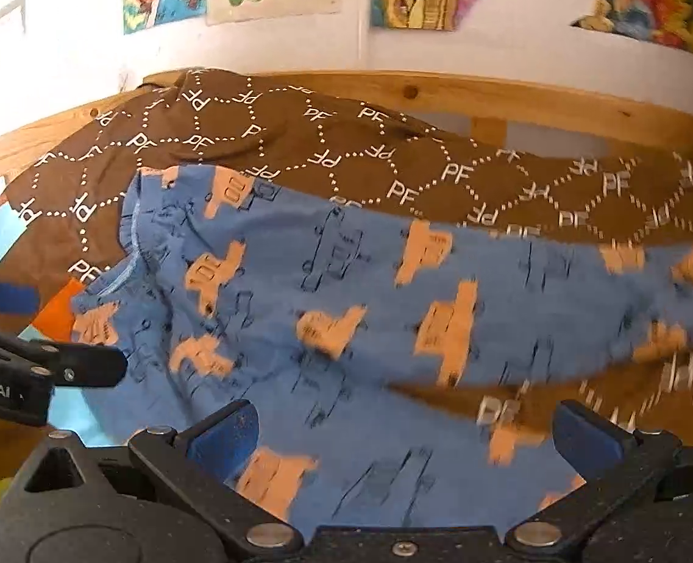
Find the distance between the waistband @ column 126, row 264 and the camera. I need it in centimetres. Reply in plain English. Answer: The depth of the waistband @ column 126, row 264 is 41.9 centimeters.
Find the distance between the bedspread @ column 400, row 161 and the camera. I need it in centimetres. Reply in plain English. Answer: The photo places the bedspread @ column 400, row 161 at a depth of 52.5 centimeters.
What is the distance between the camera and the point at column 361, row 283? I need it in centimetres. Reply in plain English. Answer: The point at column 361, row 283 is at a depth of 41.5 centimeters.
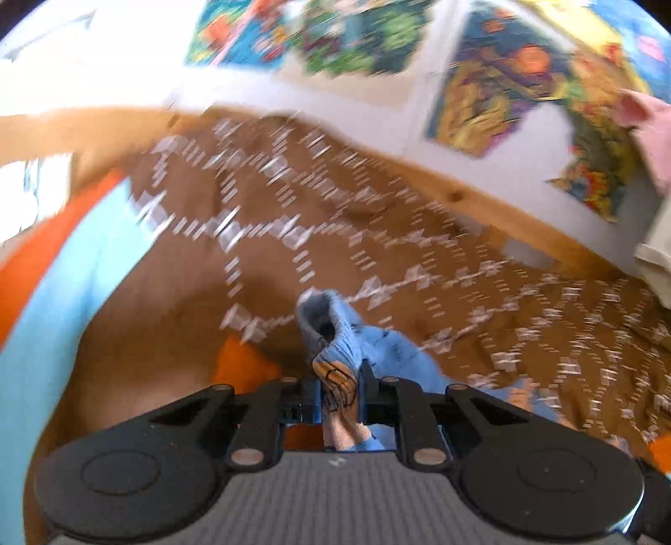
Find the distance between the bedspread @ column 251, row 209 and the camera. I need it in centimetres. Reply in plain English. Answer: The depth of the bedspread @ column 251, row 209 is 24.2 centimeters.
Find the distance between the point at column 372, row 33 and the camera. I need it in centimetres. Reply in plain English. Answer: The photo places the point at column 372, row 33 at a depth of 45.2 centimeters.
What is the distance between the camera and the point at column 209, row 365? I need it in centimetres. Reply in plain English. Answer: The point at column 209, row 365 is at a depth of 16.5 centimeters.
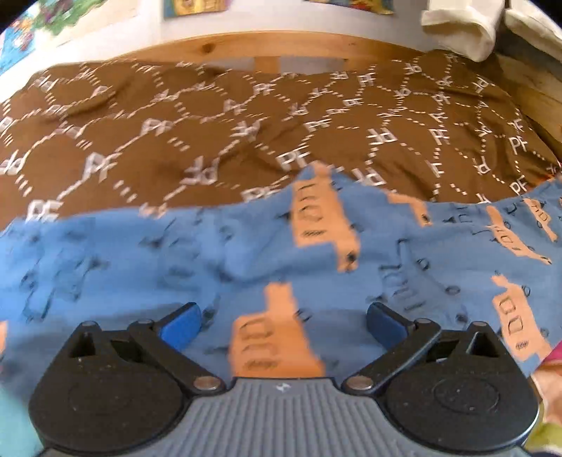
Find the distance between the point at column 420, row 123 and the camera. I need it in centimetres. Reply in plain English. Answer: The depth of the point at column 420, row 123 is 28.3 centimeters.
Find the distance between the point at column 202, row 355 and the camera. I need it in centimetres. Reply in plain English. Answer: The photo places the point at column 202, row 355 at a depth of 12.9 centimeters.
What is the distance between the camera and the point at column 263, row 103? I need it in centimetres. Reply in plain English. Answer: The point at column 263, row 103 is at a depth of 35.1 centimeters.
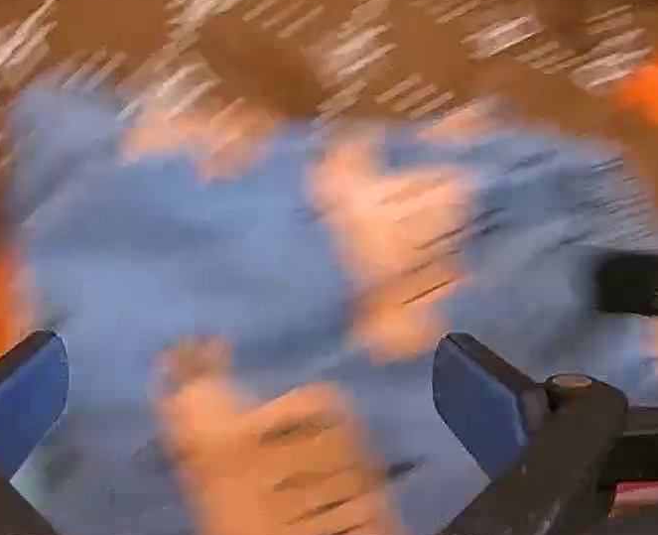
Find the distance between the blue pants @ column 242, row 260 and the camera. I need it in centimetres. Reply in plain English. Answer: The depth of the blue pants @ column 242, row 260 is 21.4 centimeters.
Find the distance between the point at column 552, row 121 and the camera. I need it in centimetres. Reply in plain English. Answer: The photo places the point at column 552, row 121 at a depth of 35.1 centimeters.
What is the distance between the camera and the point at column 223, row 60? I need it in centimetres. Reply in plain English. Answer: The point at column 223, row 60 is at a depth of 32.0 centimeters.
